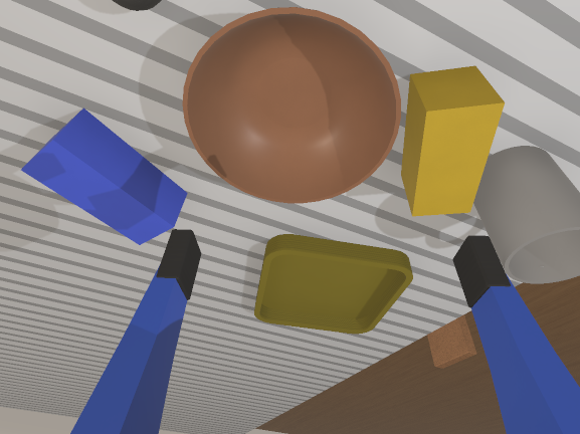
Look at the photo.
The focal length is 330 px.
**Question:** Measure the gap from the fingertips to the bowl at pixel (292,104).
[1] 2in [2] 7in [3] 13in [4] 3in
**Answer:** 2

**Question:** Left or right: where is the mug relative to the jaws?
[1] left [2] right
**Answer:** 2

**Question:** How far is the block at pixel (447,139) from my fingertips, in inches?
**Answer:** 6in.

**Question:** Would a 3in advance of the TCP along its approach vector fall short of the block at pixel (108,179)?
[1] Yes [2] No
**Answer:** 1

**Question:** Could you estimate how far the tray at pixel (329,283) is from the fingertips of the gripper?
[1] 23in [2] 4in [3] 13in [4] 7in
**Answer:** 3

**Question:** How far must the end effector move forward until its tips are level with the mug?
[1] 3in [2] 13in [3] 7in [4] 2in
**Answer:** 1

